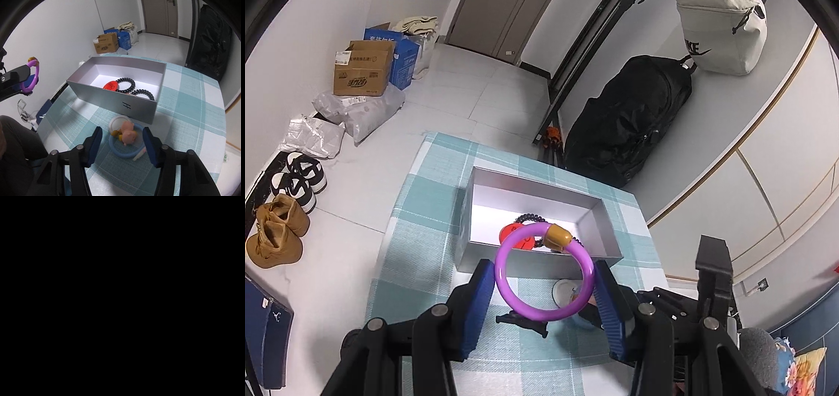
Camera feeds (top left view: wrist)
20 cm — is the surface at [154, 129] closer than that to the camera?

Yes.

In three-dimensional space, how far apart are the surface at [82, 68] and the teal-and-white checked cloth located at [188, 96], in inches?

10.0 in.

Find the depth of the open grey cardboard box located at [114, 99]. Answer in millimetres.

136 mm.

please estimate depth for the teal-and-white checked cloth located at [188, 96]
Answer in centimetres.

16.9 cm.

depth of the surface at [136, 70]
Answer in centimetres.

19.3 cm.

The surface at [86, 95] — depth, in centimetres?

17.5 cm.

